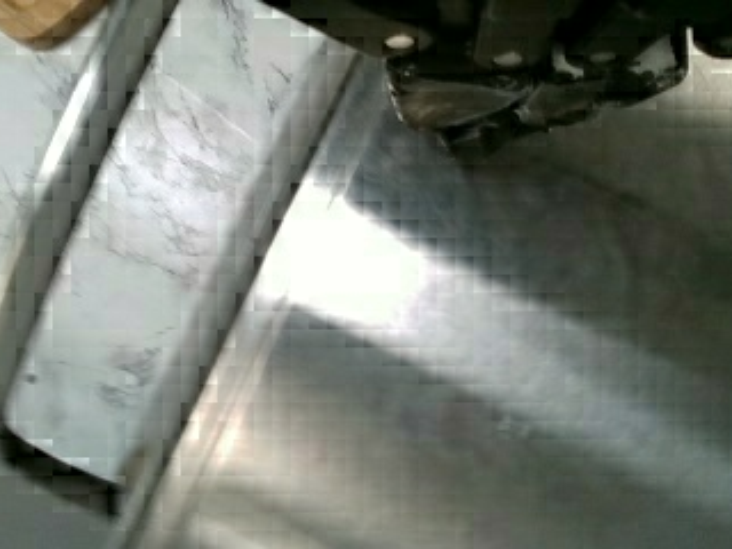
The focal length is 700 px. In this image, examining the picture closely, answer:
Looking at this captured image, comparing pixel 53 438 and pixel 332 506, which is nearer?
pixel 332 506

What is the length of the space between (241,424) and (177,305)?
221 millimetres

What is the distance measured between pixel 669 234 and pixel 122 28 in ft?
0.513

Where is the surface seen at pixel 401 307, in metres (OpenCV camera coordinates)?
(0.010, 0.010, 0.203)

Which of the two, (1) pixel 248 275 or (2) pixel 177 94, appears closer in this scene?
(1) pixel 248 275

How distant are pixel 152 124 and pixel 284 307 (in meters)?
0.247

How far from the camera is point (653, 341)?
20.4cm

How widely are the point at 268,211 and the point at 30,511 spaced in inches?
4.29

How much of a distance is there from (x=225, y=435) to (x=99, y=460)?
9.75 inches

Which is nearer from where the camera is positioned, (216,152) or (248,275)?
(248,275)

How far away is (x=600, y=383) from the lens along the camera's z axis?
204 millimetres

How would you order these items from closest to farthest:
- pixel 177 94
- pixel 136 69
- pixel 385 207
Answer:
pixel 136 69, pixel 385 207, pixel 177 94

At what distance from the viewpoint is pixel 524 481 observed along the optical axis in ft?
0.672

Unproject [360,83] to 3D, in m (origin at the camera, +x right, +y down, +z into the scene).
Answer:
(-0.002, -0.054, 0.199)

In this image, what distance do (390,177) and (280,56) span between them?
0.232 meters

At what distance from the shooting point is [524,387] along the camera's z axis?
204mm

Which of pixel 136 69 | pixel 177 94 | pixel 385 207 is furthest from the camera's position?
pixel 177 94

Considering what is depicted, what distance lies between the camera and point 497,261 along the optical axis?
20.3 centimetres

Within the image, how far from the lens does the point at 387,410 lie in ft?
0.671

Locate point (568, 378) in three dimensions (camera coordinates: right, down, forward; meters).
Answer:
(0.058, 0.030, 0.204)

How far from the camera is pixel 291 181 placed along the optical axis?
0.201 m

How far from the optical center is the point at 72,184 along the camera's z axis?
17.8 cm

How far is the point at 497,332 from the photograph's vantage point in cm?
20.4
